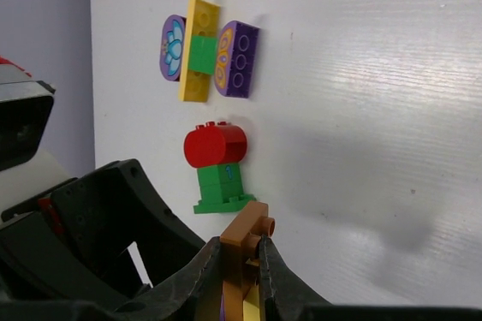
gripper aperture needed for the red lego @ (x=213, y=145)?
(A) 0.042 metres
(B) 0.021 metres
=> A
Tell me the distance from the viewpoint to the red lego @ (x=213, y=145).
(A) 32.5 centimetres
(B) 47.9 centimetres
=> A
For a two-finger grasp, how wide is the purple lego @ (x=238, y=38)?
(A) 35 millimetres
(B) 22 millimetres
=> A
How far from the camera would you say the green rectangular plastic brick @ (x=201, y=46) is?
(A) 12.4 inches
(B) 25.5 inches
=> A
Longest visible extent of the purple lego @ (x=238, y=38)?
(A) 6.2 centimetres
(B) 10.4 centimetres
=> A
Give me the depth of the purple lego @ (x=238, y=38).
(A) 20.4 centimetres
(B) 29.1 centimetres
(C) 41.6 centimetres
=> B
